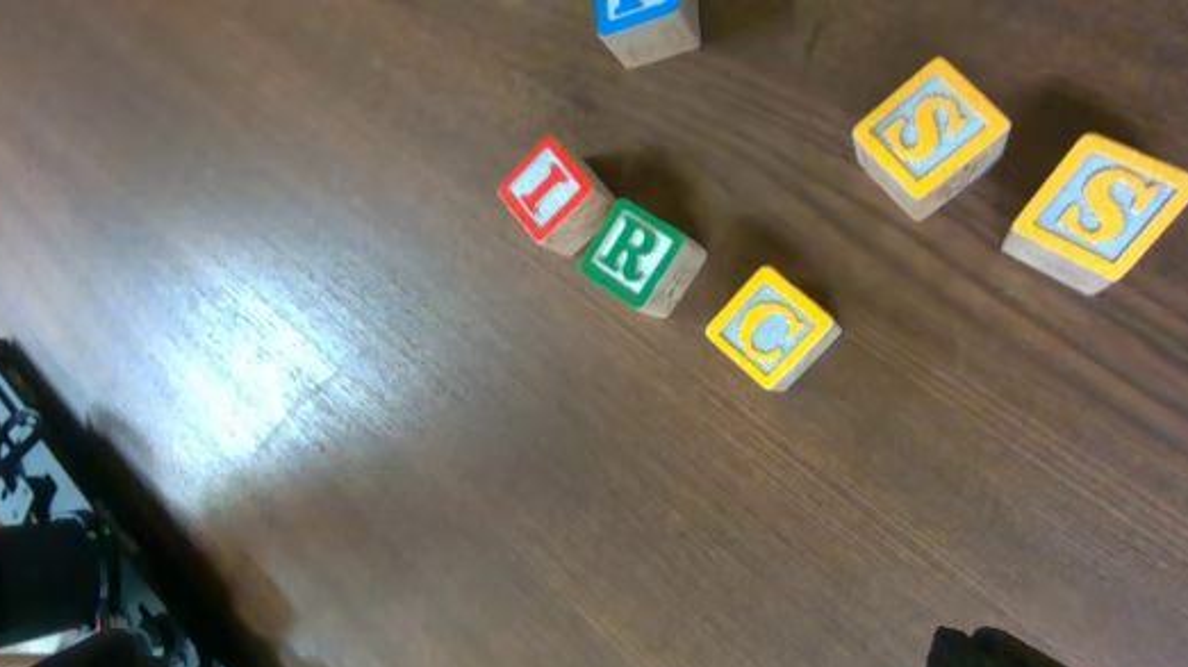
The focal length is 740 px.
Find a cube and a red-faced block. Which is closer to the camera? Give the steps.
Cube: at (772, 328), depth ≈ 23.9 cm
Red-faced block: at (554, 194), depth ≈ 27.7 cm
Depths: 23.9 < 27.7
Answer: cube
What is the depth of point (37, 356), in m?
0.495
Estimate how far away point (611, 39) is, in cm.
27.0
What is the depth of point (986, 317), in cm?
23.6
